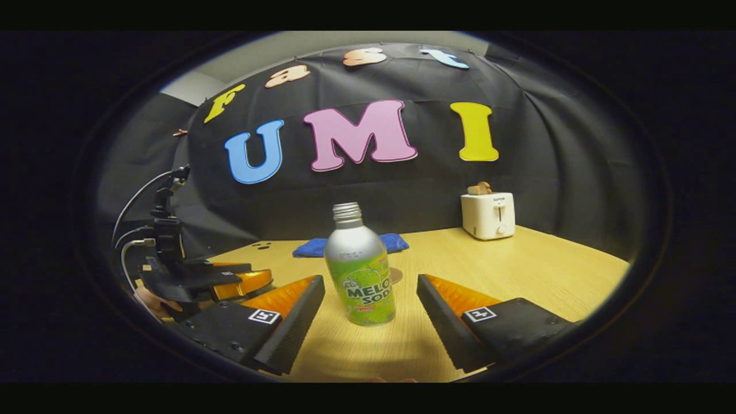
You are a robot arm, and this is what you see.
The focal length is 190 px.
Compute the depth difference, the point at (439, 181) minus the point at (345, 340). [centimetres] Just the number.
44.8
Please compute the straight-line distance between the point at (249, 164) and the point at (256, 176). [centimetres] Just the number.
7.0
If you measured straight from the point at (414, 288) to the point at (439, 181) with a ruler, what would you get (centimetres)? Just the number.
47.0
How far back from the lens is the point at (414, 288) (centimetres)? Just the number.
30.1
